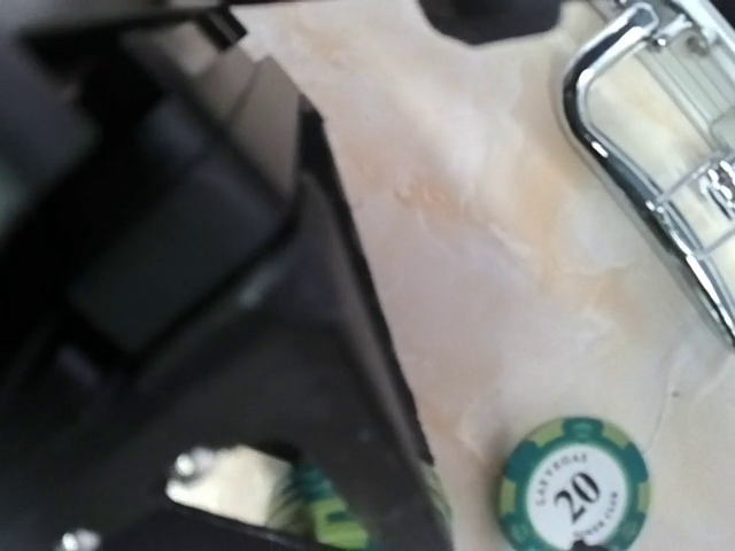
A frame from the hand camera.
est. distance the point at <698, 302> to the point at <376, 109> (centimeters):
10.1
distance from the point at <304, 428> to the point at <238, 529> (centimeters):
4.1
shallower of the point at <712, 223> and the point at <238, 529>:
point at <238, 529>
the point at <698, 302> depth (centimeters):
14.4
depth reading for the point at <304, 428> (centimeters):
5.9
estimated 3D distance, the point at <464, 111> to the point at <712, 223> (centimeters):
7.9
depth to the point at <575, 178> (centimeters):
15.3
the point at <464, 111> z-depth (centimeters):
15.4
